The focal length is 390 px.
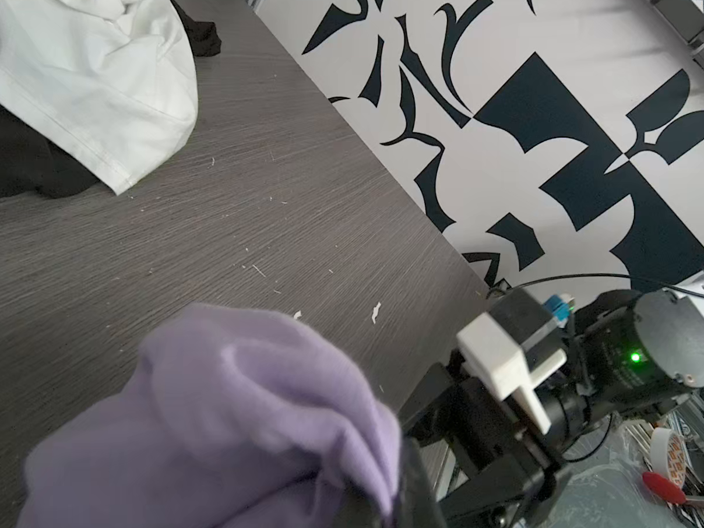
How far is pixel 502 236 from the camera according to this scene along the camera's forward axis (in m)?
0.725

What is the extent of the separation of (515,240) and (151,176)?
1.972 ft

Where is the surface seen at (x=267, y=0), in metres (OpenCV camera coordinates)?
(-0.168, -0.496, 0.774)

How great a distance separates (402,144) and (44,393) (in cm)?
64.3

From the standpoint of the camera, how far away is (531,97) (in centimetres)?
61.6

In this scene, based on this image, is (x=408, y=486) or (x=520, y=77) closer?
(x=408, y=486)

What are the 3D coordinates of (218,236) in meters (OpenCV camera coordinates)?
(-0.129, -0.027, 0.395)

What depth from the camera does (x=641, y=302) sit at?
0.748 ft

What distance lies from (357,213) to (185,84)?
263mm

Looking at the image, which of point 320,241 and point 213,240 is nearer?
point 213,240

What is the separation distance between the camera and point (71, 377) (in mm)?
265

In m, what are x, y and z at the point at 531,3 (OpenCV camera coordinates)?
(0.280, -0.380, 0.569)

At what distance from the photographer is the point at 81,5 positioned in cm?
32.1

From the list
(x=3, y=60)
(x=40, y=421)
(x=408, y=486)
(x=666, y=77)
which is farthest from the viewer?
(x=666, y=77)

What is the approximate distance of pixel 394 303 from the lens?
1.664ft

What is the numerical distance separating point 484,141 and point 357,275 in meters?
0.368

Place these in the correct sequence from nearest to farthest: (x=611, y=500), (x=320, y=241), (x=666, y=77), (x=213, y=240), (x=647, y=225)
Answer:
(x=213, y=240) < (x=320, y=241) < (x=666, y=77) < (x=611, y=500) < (x=647, y=225)

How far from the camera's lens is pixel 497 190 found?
697 mm

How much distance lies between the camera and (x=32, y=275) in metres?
0.284

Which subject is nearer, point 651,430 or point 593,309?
point 593,309

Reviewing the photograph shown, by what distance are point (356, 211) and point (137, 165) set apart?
29.1 centimetres

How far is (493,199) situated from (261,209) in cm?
45.0

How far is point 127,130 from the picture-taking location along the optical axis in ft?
1.130
